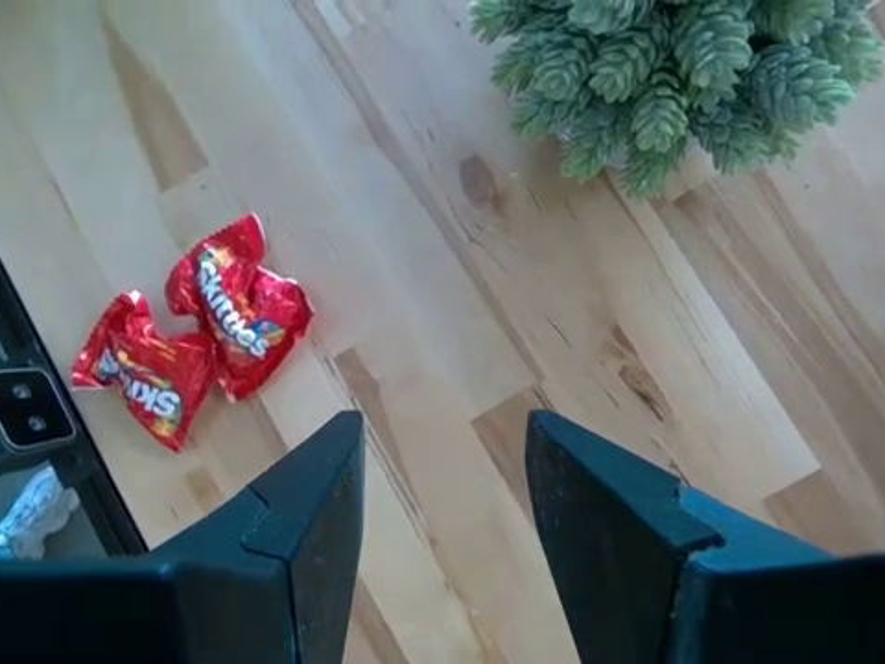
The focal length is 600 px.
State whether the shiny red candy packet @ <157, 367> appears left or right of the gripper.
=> Left
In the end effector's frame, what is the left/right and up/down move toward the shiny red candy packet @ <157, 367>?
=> Left 13.2 centimeters, down 6.7 centimeters
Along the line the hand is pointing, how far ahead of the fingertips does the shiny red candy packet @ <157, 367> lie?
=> 17.8 centimeters
